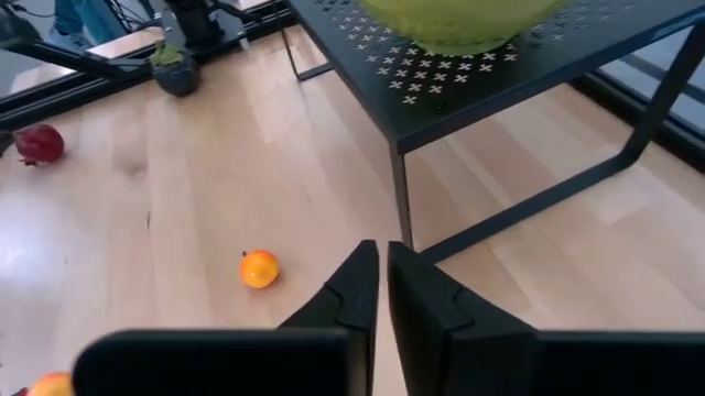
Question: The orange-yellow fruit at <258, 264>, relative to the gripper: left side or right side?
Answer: I'd say left.

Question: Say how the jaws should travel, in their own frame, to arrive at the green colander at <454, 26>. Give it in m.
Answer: 0.037 metres to the right, 0.071 metres up and 0.086 metres forward, gripper frame.

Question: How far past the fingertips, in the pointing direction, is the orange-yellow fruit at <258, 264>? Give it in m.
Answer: About 0.160 metres along the axis.

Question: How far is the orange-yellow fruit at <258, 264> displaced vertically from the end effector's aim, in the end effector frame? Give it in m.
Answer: Estimate: 0.100 metres down.

